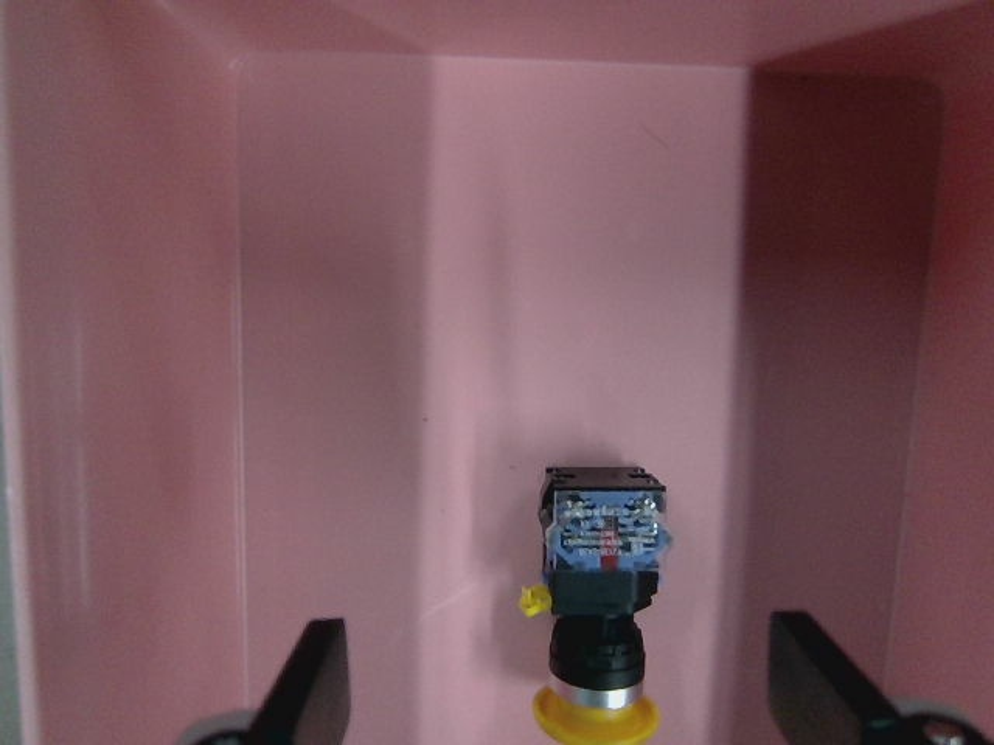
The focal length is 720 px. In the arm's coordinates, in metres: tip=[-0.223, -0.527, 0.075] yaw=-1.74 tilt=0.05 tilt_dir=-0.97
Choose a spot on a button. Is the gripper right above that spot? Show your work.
Button: pixel (604, 598)
Spot straight below the gripper: (540, 578)
Offset right in the picture: about 0.017 m
Offset up in the picture: about -0.004 m
Picture right, in the arm's axes = (cos(yaw), sin(yaw)) = (cos(-1.74), sin(-1.74)) = (-0.168, -0.986)
Picture up, in the arm's axes = (-sin(yaw), cos(yaw)) = (0.986, -0.168)
Move = offset right * picture right + offset up * picture up = 0.017 * (-0.168, -0.986) + (-0.004) * (0.986, -0.168) = (-0.007, -0.016) m
Goal = tip + move = (-0.223, -0.527) + (-0.007, -0.016) = (-0.230, -0.543) m
Distance to move = sqrt((-0.007)^2 + (-0.016)^2) = 0.017 m
Lined up (within 0.02 m)? 0.017 < 0.02, so yes
